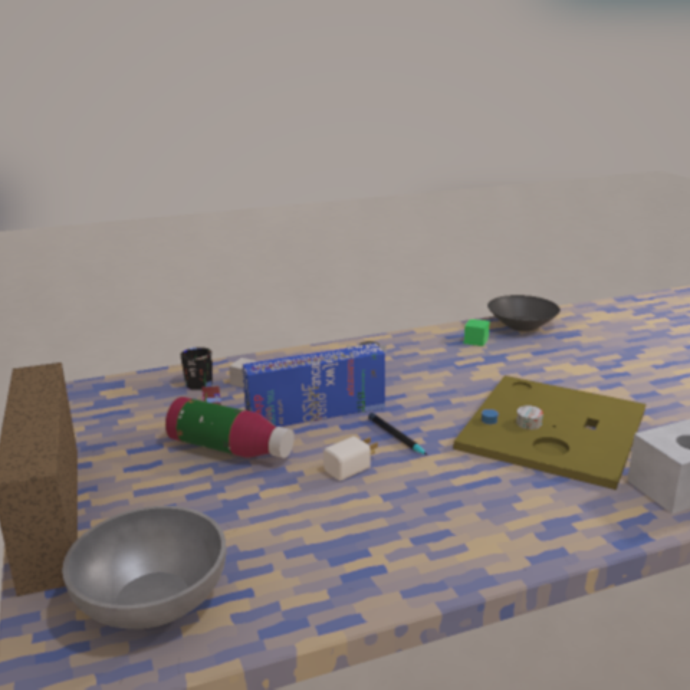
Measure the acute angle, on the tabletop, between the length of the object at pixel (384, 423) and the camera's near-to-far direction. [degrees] 33
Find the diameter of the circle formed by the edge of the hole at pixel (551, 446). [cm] 4
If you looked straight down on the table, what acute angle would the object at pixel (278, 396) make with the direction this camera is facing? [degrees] 71
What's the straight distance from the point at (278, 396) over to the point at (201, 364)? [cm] 14
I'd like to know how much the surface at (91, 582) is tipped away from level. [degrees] 46
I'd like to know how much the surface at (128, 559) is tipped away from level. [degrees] 39
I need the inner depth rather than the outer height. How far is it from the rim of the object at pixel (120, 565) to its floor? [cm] 4
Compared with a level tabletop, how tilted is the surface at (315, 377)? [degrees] 90
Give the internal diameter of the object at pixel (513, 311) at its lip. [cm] 10
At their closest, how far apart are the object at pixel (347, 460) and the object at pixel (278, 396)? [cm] 9
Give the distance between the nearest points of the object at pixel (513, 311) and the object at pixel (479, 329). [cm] 2
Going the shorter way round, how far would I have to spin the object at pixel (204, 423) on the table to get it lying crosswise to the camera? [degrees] 25
